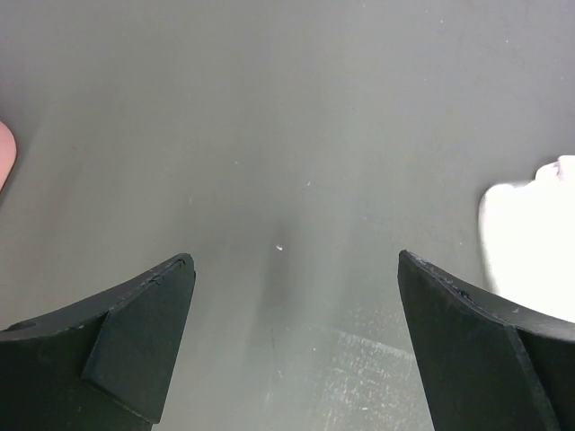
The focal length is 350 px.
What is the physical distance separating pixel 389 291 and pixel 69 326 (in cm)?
20.6

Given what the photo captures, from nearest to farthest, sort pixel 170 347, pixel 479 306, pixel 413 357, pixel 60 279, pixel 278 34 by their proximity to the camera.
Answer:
1. pixel 479 306
2. pixel 170 347
3. pixel 60 279
4. pixel 413 357
5. pixel 278 34

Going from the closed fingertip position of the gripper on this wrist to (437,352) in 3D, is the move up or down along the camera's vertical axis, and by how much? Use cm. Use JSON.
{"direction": "down", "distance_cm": 2.3}

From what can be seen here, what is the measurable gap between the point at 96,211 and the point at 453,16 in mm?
308

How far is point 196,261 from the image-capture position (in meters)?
0.23

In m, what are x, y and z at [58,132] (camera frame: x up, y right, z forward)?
(0.056, -0.155, 0.230)

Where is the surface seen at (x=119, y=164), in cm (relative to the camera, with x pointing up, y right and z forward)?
(3.4, -11.5, 23.2)

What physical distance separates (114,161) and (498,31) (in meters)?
0.31

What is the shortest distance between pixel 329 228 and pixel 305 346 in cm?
8.0

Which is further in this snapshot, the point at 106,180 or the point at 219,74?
the point at 219,74

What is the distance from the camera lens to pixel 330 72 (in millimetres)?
261

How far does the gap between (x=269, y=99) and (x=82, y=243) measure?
159mm

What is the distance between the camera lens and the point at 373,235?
24.6 cm

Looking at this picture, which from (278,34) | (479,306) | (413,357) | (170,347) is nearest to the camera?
(479,306)

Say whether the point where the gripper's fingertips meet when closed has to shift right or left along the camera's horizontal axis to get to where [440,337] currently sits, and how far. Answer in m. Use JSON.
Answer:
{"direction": "right", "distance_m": 0.044}

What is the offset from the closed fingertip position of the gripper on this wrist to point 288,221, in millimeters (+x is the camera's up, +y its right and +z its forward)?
(16, -3, 91)

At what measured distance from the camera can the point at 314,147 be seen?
0.25 m

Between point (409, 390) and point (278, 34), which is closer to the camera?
point (409, 390)

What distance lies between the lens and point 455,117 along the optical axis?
0.880 ft

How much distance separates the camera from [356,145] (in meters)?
0.26

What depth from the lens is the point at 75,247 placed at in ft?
0.73

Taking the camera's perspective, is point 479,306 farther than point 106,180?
No

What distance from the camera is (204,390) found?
219 millimetres

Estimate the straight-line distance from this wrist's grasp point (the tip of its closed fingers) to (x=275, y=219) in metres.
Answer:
0.09

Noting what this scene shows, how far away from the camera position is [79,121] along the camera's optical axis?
23.3 centimetres

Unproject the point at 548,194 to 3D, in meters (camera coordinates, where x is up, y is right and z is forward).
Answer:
(0.017, 0.198, 0.268)

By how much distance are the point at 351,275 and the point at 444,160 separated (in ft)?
0.37
